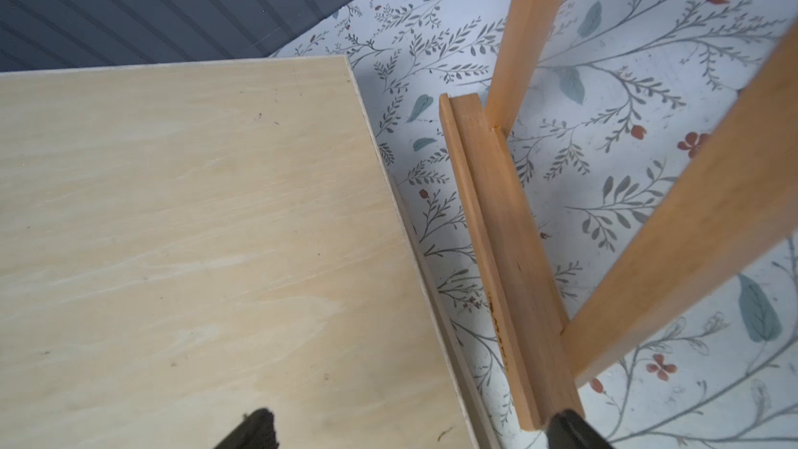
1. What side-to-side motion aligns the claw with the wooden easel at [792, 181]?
Right by 2.4in
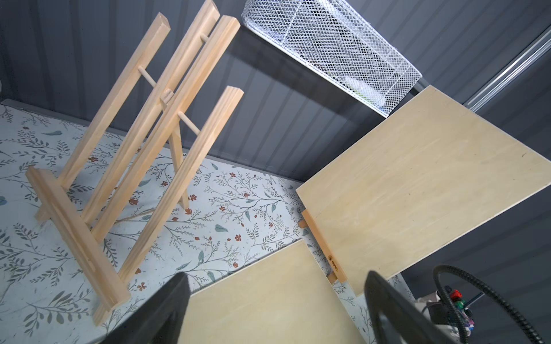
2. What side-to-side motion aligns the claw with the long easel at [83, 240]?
Left by 9.6in
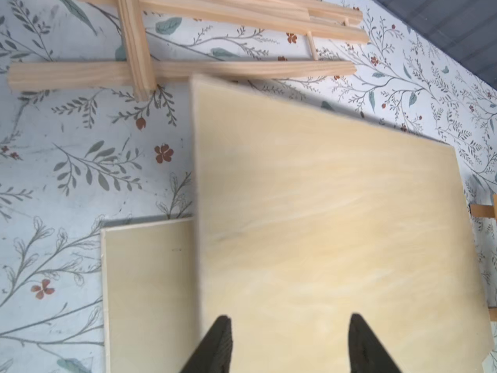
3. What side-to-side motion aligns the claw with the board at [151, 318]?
Left by 4.3in
